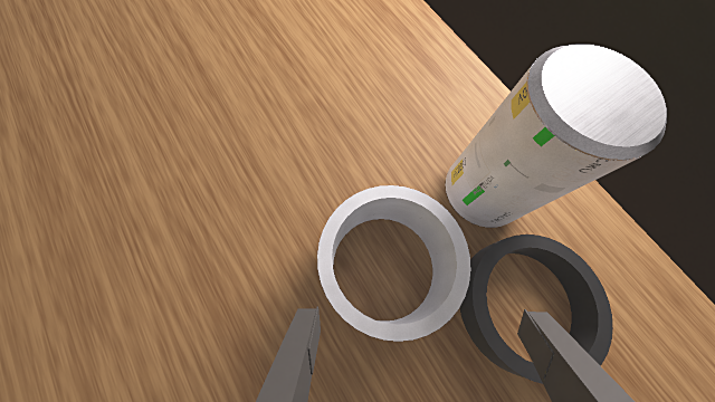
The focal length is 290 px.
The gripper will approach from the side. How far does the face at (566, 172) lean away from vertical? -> 0 degrees
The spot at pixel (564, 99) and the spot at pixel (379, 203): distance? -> 11.4 cm
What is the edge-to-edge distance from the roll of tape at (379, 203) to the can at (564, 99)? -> 2.8 cm
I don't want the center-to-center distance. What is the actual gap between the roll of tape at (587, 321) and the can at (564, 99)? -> 1.1 cm
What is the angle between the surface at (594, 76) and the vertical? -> 90 degrees
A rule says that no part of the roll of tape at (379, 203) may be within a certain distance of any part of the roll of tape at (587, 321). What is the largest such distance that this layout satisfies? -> 1.2 cm
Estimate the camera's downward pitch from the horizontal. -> 69 degrees
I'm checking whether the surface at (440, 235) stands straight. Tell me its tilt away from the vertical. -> 0 degrees
